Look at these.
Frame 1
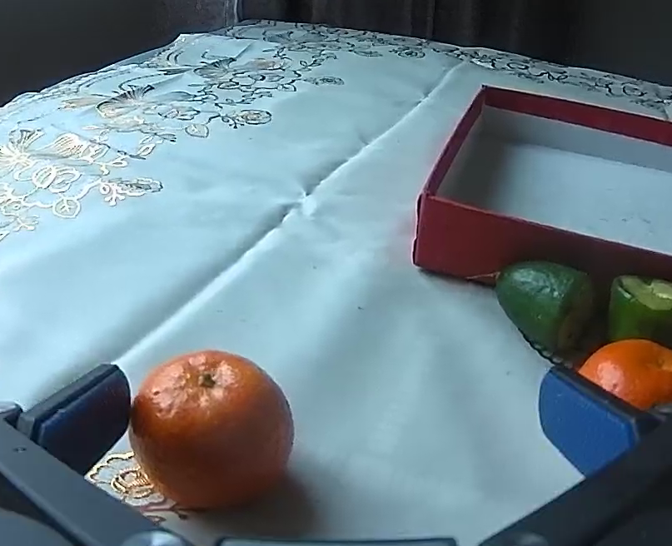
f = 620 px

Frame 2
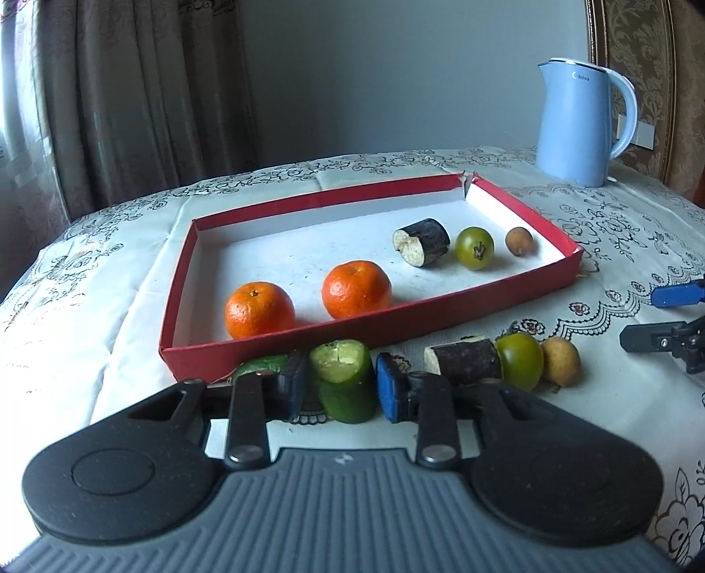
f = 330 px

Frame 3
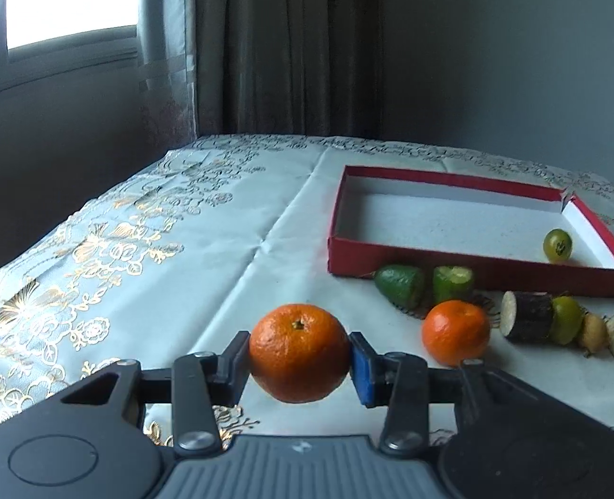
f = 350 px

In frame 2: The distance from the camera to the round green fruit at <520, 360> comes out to 15 cm.
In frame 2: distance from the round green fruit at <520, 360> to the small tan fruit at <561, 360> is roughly 3 cm
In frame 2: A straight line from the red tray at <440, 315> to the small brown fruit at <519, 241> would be 13 cm long.
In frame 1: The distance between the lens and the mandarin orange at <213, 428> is 15 cm.
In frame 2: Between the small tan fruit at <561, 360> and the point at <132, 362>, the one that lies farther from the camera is the point at <132, 362>.
